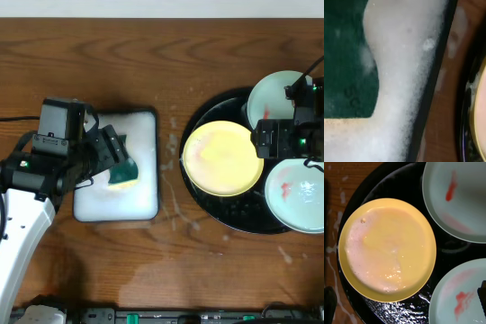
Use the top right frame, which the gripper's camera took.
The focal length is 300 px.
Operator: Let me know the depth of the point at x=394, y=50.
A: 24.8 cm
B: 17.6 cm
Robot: A
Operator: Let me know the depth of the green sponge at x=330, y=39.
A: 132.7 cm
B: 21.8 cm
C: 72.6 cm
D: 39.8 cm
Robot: B
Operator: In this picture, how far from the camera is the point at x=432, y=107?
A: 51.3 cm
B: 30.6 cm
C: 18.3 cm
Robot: B
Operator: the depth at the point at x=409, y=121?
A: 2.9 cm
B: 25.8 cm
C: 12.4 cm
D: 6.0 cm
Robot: B
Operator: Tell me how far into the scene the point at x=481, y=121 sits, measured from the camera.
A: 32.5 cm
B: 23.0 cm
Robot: A
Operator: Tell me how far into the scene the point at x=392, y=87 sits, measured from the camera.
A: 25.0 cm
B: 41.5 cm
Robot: A
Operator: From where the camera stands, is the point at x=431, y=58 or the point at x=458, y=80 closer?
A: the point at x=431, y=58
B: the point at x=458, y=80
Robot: A
